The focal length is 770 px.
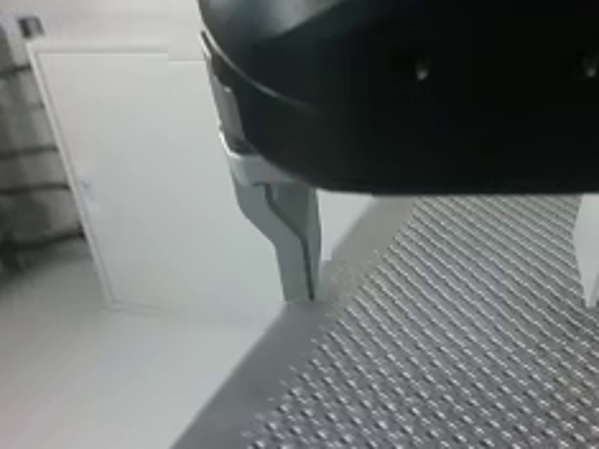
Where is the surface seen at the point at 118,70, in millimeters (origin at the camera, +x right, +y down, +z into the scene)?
(-380, -326, 1729)

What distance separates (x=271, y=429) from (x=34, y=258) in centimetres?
203.3

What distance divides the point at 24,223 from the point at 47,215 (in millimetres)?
92

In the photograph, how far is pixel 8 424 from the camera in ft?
5.80

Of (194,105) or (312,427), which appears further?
(194,105)

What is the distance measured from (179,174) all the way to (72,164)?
290 millimetres

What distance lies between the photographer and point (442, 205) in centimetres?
87.3

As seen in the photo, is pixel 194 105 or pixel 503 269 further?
pixel 194 105

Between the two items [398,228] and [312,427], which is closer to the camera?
[312,427]

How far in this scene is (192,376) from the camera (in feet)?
5.95

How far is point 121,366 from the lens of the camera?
6.196ft

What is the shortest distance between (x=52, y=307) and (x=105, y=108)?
2.170 feet

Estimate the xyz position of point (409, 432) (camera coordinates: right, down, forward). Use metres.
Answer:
(0.078, 0.150, 0.548)

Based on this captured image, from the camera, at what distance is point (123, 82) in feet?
5.70

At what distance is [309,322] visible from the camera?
694mm

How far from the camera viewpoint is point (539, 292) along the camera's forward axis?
0.69 meters

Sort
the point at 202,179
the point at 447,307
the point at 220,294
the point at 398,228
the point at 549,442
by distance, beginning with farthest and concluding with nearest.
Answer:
the point at 220,294, the point at 202,179, the point at 398,228, the point at 447,307, the point at 549,442

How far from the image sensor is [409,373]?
60.8 centimetres

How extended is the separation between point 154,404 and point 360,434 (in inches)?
50.00

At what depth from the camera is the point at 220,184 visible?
175.9 centimetres

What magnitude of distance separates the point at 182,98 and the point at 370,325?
3.661 feet

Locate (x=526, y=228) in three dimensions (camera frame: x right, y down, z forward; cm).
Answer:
(23.9, 0.3, 79.7)

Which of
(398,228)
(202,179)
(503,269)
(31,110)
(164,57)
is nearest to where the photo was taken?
(503,269)
